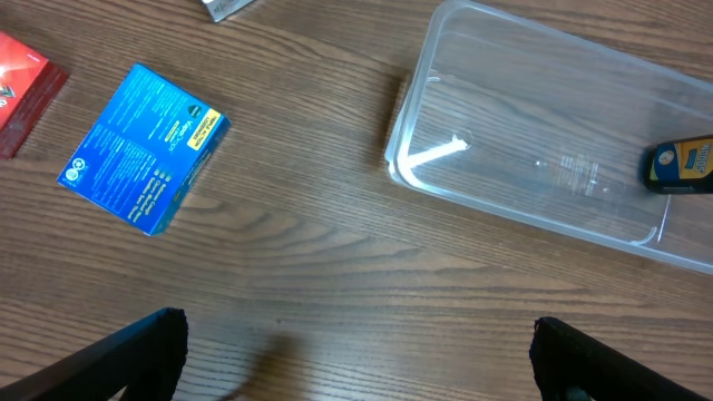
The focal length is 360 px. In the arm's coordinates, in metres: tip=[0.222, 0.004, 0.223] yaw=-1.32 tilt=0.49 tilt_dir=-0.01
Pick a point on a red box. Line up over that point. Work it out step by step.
Red box: at (33, 78)
Going straight down, the gripper lands at: (321, 241)
Offset right in the image ~ -0.219 m
Offset up in the image ~ 0.125 m
Image right, in the arm's axes = (cos(yaw), sin(yaw)) = (cos(-1.32), sin(-1.32)) = (0.248, -0.969)
Image up, in the arm's axes = (-sin(yaw), cos(yaw)) = (0.969, 0.248)
Move = offset right * image right + offset up * image up = -0.219 * (0.248, -0.969) + 0.125 * (0.969, 0.248) = (0.067, 0.243) m
New position = tip + move = (0.222, 0.004) + (0.067, 0.243) = (0.289, 0.247) m
Length of the move = sqrt(0.067**2 + 0.243**2) = 0.252 m
Lined up already (within 0.02 m)? 0.252 >= 0.02, so no
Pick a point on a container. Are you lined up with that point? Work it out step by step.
Container: at (536, 111)
Going straight down, the gripper lands at: (321, 241)
Offset right in the image ~ 0.207 m
Offset up in the image ~ 0.127 m
Image right, in the arm's axes = (cos(yaw), sin(yaw)) = (cos(-1.32), sin(-1.32)) = (0.248, -0.969)
Image up, in the arm's axes = (-sin(yaw), cos(yaw)) = (0.969, 0.248)
Move = offset right * image right + offset up * image up = 0.207 * (0.248, -0.969) + 0.127 * (0.969, 0.248) = (0.174, -0.169) m
New position = tip + move = (0.222, 0.004) + (0.174, -0.169) = (0.396, -0.165) m
Length of the move = sqrt(0.174**2 + (-0.169)**2) = 0.243 m
Lined up (within 0.02 m)? 0.243 >= 0.02, so no
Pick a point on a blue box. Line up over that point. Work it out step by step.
Blue box: at (154, 137)
Going straight down, the gripper lands at: (321, 241)
Offset right in the image ~ -0.132 m
Offset up in the image ~ 0.083 m
Image right, in the arm's axes = (cos(yaw), sin(yaw)) = (cos(-1.32), sin(-1.32)) = (0.248, -0.969)
Image up, in the arm's axes = (-sin(yaw), cos(yaw)) = (0.969, 0.248)
Move = offset right * image right + offset up * image up = -0.132 * (0.248, -0.969) + 0.083 * (0.969, 0.248) = (0.048, 0.148) m
New position = tip + move = (0.222, 0.004) + (0.048, 0.148) = (0.270, 0.152) m
Length of the move = sqrt(0.048**2 + 0.148**2) = 0.156 m
Lined up already (within 0.02 m)? 0.156 >= 0.02, so no
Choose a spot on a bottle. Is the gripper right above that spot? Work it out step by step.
Bottle: at (676, 162)
Going straight down, the gripper lands at: (321, 241)
Offset right in the image ~ 0.324 m
Offset up in the image ~ 0.077 m
Image right, in the arm's axes = (cos(yaw), sin(yaw)) = (cos(-1.32), sin(-1.32)) = (0.248, -0.969)
Image up, in the arm's axes = (-sin(yaw), cos(yaw)) = (0.969, 0.248)
Move = offset right * image right + offset up * image up = 0.324 * (0.248, -0.969) + 0.077 * (0.969, 0.248) = (0.155, -0.295) m
New position = tip + move = (0.222, 0.004) + (0.155, -0.295) = (0.377, -0.291) m
Length of the move = sqrt(0.155**2 + (-0.295)**2) = 0.333 m
Lined up (within 0.02 m)? 0.333 >= 0.02, so no
